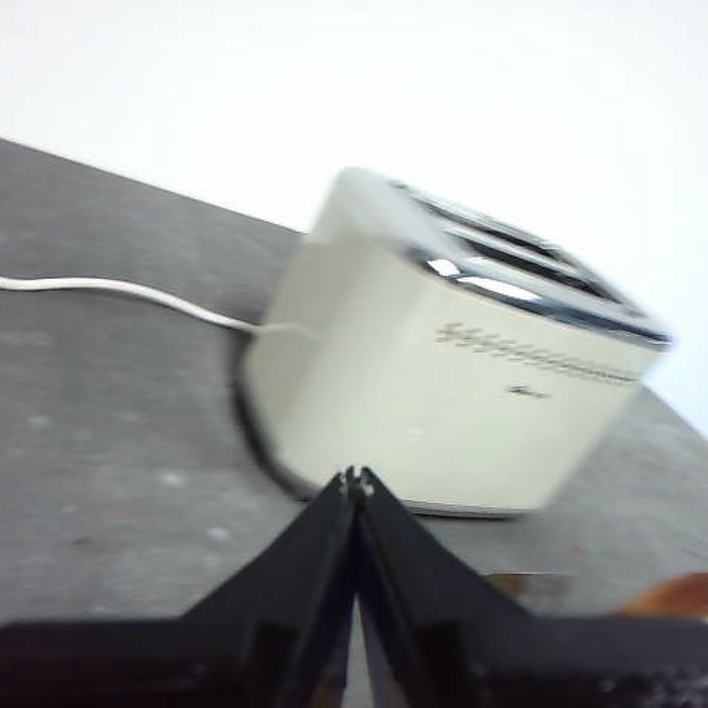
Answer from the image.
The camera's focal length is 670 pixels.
Q1. How far apart sideways are the gripper tips and the toaster at (462, 400), and in what direction?
A1. Something like 6 centimeters to the right.

Q2. How far into the scene is the toaster at (462, 400), counting from the camera?
A2. About 39 centimeters.

